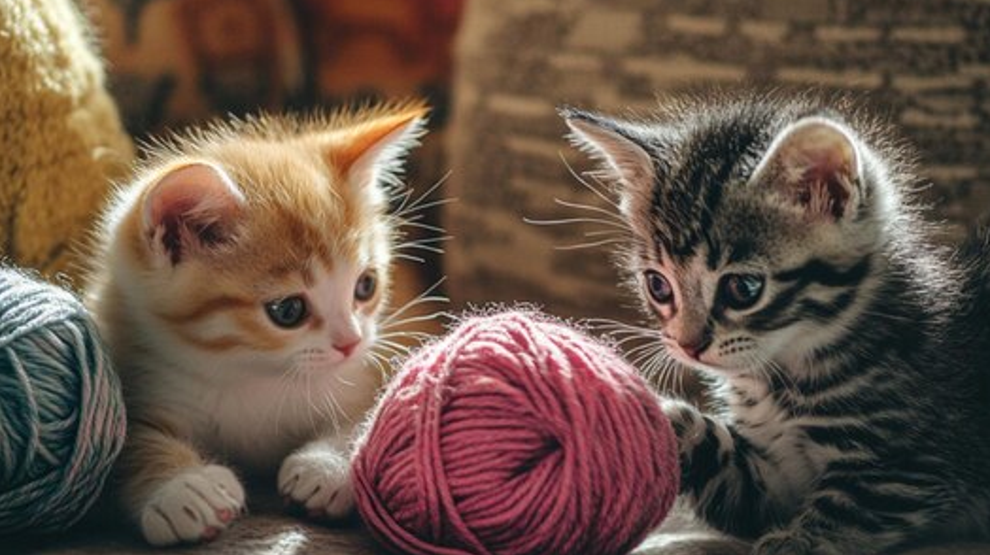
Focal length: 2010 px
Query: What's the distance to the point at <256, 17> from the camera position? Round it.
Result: 33 inches
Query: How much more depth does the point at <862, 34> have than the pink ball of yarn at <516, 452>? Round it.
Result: 6 inches
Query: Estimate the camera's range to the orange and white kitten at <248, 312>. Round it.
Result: 24 inches
